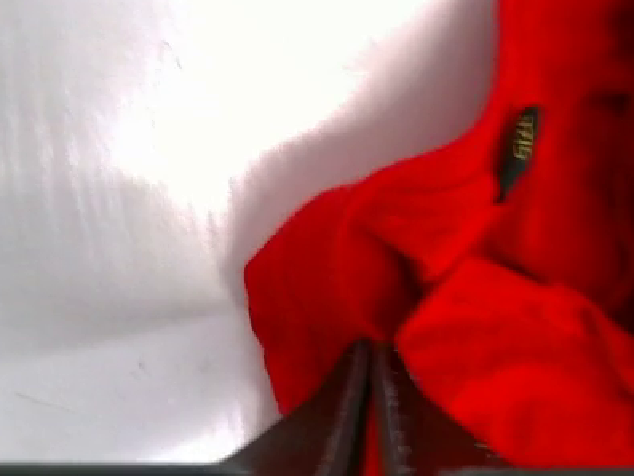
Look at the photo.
So how far away from us is the label at (519,150) in this picture? No need to be exact.
17 cm
How far away does the red shirt at (612,289) sit from the point where this was shot? No need to be exact.
18 cm
Depth to point (443,251), please. No need to be exact.
16 cm
Straight-line distance, the red shirt at (612,289) to point (355,269)? No need to be exact.
9 cm
